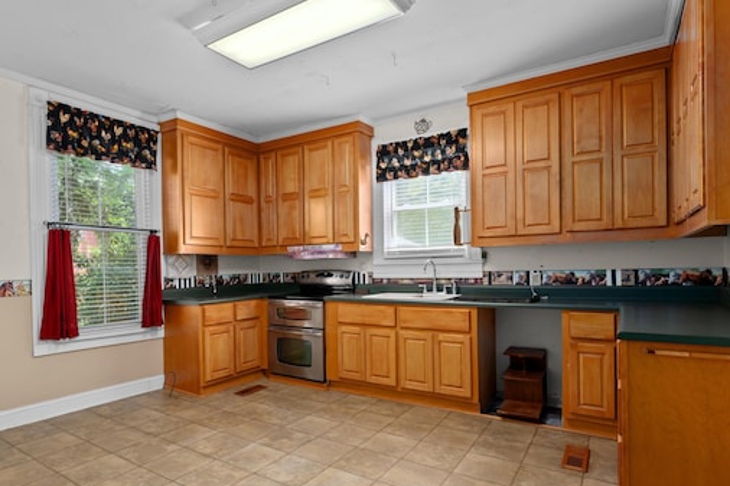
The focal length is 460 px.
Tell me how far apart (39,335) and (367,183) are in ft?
10.1

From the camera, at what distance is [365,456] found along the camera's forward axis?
280 cm

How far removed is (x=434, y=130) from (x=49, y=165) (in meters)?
3.26

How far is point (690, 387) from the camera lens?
1.96 metres

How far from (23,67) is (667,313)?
451 cm

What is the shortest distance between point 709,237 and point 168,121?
4.47 meters

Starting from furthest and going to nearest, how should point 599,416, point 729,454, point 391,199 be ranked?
point 391,199
point 599,416
point 729,454

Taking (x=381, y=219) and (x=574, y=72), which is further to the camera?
(x=381, y=219)

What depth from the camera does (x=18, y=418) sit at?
3.29m

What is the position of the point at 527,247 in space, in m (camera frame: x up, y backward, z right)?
(-0.04, -3.92, 1.34)

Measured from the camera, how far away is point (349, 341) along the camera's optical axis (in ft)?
13.4

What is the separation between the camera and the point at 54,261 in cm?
350

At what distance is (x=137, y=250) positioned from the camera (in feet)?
13.8

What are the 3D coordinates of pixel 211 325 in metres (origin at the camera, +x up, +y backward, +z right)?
(-0.75, -4.14, -1.40)

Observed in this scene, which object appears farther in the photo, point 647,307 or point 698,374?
point 647,307

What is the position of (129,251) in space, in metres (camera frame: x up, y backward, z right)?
(-0.08, -4.14, -2.15)

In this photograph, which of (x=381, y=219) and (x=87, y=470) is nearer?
(x=87, y=470)

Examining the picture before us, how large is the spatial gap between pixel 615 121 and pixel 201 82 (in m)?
3.10

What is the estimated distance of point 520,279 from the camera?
3902mm

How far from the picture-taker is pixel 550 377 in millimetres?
3708

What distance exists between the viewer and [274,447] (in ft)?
9.57

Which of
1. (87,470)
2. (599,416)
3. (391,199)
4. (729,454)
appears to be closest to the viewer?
(729,454)

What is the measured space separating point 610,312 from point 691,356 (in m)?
1.12
